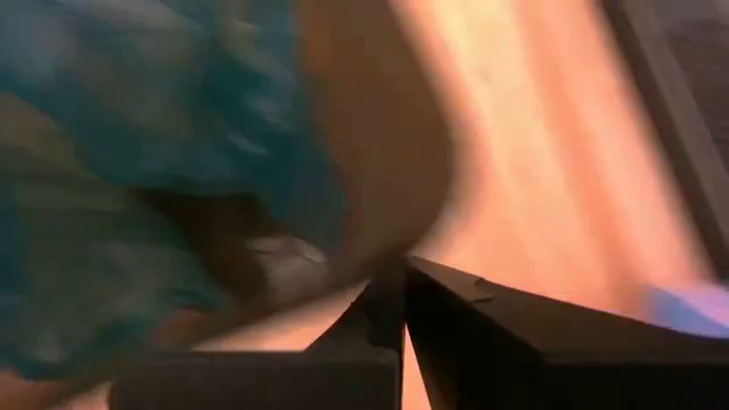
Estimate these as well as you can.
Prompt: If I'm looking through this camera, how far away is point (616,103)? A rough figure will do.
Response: ~33 cm

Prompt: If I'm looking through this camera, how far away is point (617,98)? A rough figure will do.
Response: ~33 cm

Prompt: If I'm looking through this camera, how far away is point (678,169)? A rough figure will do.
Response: ~32 cm

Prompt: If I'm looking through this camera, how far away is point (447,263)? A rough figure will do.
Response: ~30 cm

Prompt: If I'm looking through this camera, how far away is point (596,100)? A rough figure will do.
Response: ~33 cm

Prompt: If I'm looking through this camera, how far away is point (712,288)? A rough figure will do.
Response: ~30 cm

